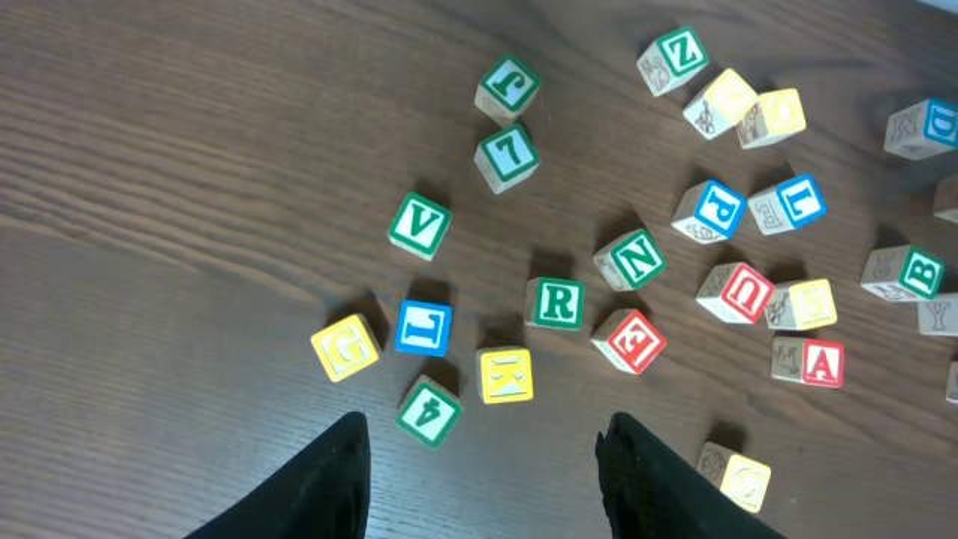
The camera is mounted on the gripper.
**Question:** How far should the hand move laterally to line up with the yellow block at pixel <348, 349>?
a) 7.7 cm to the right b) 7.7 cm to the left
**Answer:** b

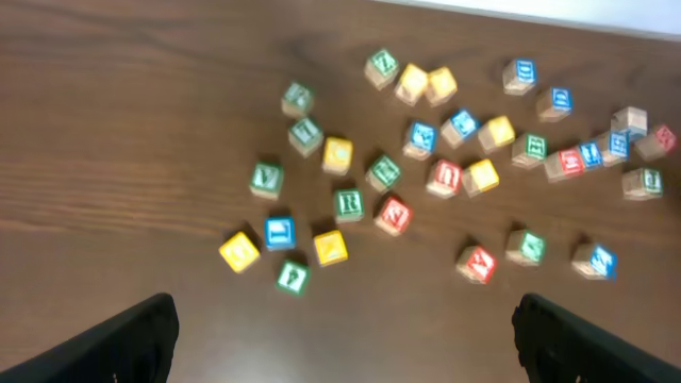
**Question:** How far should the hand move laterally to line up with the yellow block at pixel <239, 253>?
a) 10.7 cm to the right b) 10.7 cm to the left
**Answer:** b

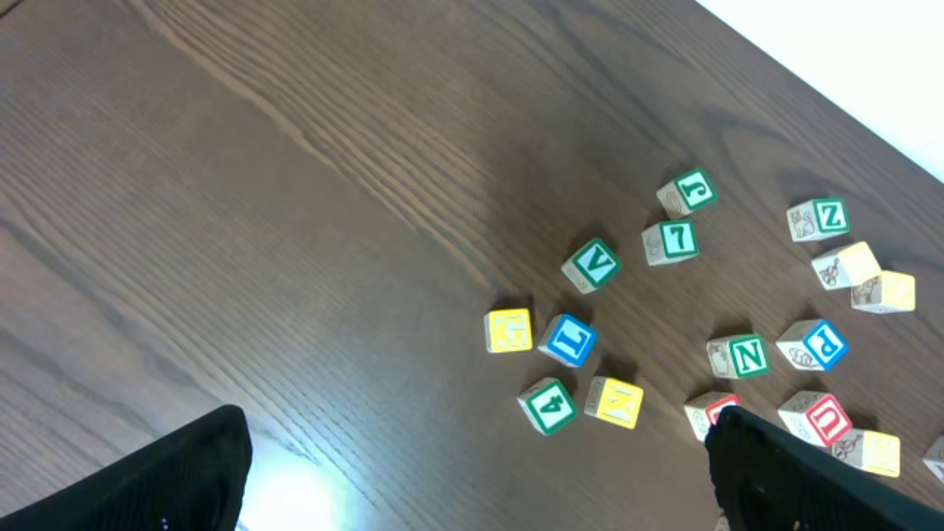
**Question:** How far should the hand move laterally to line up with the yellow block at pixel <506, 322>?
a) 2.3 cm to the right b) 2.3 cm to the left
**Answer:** a

